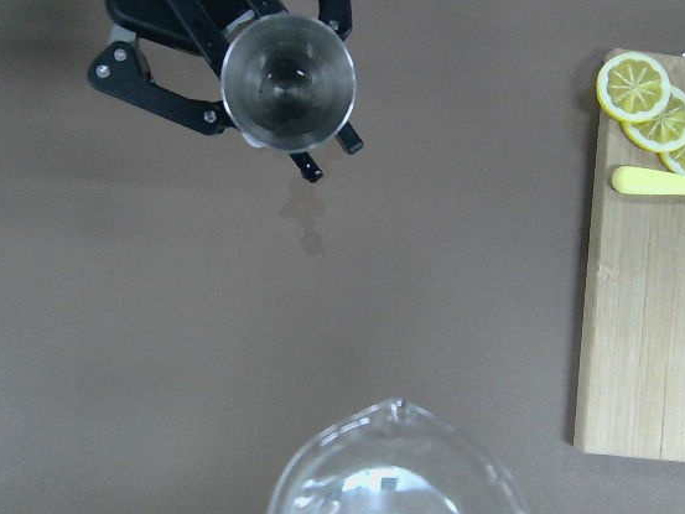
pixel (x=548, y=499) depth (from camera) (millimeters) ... 469
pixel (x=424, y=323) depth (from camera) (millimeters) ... 470
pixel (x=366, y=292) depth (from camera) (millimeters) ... 469
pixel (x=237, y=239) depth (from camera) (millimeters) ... 464
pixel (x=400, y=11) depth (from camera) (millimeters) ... 482
